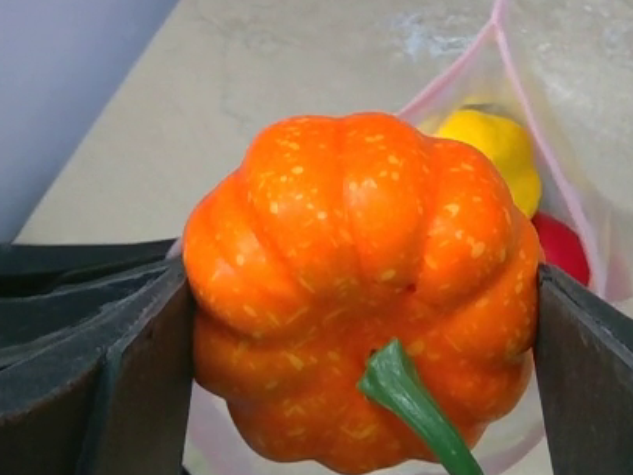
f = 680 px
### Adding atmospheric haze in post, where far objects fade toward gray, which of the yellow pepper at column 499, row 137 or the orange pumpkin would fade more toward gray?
the yellow pepper

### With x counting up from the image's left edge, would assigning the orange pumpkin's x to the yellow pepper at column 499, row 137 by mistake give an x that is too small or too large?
too small

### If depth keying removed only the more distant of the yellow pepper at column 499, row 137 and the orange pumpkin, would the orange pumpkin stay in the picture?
yes

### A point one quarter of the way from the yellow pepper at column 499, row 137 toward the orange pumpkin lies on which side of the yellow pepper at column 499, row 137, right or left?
left

